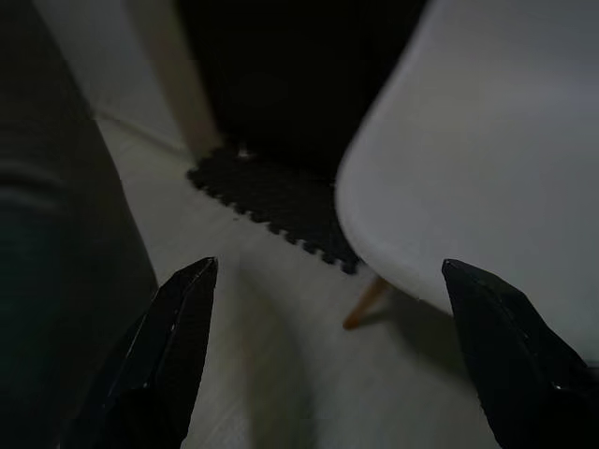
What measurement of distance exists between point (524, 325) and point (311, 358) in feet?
2.601

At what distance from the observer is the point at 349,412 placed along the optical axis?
78.0cm

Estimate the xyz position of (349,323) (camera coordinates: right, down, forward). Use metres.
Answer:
(0.110, 0.229, 0.843)

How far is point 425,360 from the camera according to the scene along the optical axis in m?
0.806

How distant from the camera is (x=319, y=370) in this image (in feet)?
2.658

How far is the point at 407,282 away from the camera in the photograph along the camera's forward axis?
429 mm

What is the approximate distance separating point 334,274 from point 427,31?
1.772 feet

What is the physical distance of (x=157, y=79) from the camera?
893 millimetres

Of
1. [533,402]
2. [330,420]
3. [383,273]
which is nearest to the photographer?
[533,402]

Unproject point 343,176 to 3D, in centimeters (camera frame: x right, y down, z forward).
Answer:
(6.0, -6.2, 53.6)

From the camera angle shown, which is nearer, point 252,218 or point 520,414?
point 520,414

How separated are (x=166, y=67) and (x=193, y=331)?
3.034 ft

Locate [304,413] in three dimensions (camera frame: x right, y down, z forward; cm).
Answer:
(0.9, 40.1, 78.3)

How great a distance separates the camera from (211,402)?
0.799 metres

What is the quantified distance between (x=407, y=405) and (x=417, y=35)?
693 millimetres

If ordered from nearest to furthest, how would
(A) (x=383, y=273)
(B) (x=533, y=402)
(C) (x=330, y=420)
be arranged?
(B) (x=533, y=402)
(A) (x=383, y=273)
(C) (x=330, y=420)

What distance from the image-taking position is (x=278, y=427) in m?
0.776

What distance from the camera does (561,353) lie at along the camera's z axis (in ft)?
0.232

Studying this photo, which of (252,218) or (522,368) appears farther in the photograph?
(252,218)

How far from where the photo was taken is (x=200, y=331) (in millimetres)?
94

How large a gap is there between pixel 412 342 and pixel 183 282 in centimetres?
81.7

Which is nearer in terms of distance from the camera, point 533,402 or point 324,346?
point 533,402
